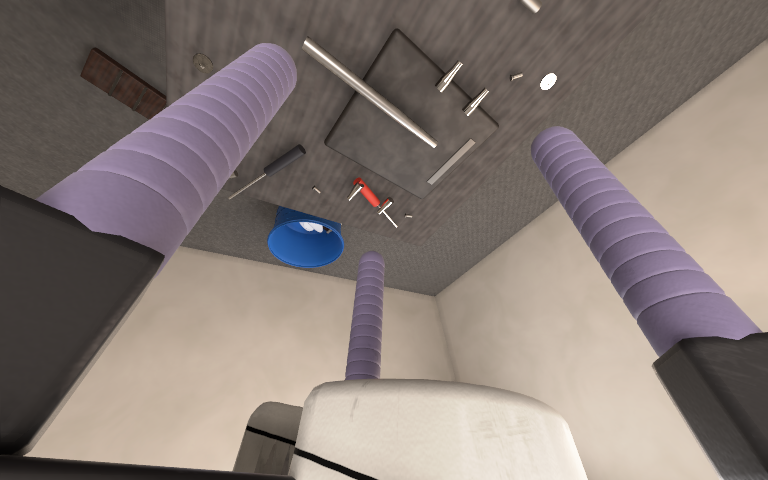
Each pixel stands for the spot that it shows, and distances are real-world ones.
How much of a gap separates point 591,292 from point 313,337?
2.008 m

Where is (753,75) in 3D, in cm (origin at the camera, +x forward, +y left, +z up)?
(139.9, -189.7, 84.4)

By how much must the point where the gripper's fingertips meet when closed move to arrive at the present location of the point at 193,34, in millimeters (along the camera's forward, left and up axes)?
(414, 393, 381)

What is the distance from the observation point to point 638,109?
5.307ft

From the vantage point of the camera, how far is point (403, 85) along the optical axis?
64.5 cm

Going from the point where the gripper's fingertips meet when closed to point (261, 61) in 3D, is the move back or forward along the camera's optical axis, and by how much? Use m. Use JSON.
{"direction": "back", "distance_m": 0.056}

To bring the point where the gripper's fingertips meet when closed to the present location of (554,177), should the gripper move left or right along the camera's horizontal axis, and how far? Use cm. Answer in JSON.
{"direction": "right", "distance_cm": 5.4}

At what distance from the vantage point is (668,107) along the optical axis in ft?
5.342

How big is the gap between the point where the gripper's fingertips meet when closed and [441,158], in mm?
724

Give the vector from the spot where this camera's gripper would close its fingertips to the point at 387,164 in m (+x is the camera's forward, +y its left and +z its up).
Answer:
(0.671, -0.002, 0.189)

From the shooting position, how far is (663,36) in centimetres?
133.3

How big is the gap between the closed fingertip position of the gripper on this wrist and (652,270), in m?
0.100

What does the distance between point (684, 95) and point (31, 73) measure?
329.9 centimetres

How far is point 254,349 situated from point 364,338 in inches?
83.27

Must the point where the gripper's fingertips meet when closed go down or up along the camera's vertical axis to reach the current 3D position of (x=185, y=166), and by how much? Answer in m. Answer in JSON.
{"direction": "down", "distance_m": 0.021}

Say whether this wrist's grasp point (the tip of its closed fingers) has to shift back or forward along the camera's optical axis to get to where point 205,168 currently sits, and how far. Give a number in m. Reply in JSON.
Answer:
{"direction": "back", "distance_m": 0.085}

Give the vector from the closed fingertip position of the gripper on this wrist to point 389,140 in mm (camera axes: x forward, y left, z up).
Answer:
(612, -7, 239)

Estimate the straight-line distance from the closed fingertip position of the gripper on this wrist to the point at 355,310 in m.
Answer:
0.078

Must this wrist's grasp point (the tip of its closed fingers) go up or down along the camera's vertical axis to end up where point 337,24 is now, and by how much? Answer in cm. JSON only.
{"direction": "up", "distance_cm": 41.0}

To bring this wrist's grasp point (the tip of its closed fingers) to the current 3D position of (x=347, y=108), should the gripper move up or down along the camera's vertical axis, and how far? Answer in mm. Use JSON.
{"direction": "up", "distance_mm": 291}
